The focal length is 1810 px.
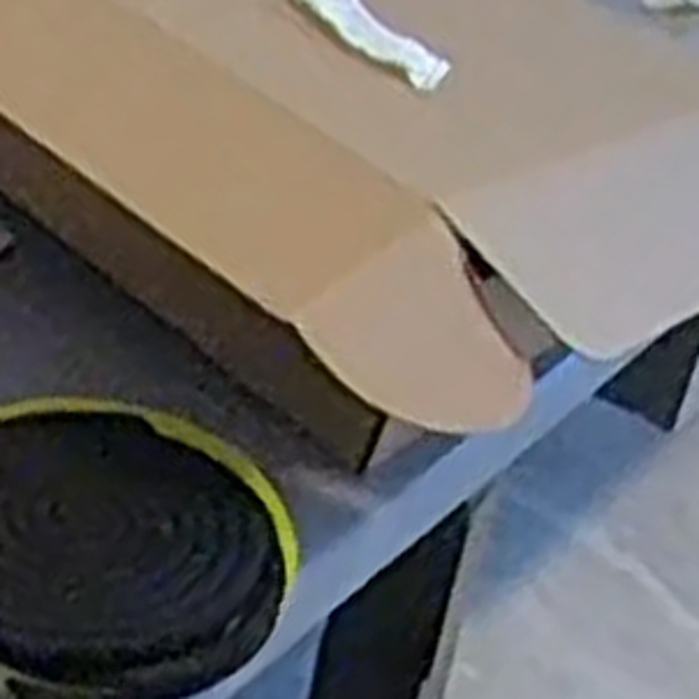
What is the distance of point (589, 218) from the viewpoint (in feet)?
3.063

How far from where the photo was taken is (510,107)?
885mm

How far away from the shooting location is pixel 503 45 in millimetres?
853

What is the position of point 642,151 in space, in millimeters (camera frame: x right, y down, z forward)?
(138, -93, 867)

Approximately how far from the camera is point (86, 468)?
1.997 feet

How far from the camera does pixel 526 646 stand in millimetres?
1028

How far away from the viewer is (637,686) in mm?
1018

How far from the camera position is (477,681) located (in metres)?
1.000

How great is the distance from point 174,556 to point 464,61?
37.3 cm

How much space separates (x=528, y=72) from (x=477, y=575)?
0.334 m

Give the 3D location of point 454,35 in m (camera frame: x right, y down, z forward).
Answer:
(0.050, -0.150, 0.870)

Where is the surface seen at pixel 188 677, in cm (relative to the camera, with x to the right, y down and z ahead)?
(-4.9, 10.0, 55.2)

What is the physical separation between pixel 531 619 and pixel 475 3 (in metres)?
0.375

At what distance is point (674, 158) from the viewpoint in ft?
2.823

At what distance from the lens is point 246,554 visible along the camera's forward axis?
0.597 m

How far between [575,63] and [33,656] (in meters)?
0.411
